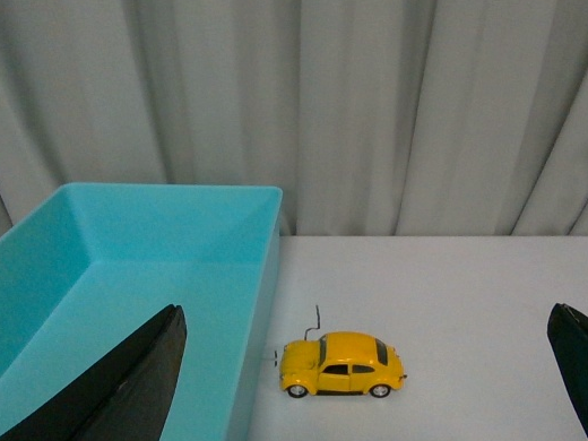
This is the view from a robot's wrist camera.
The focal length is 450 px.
### Which one is closer up, the beetle toy near (340, 364) or the surface at (534, 295)?
the beetle toy near (340, 364)

### For the log: distance between the surface at (200, 55) and the beetle toy near (340, 364)?
12.4 inches

### I'm checking: the surface at (200, 55) further than 30 inches from the camera?
no

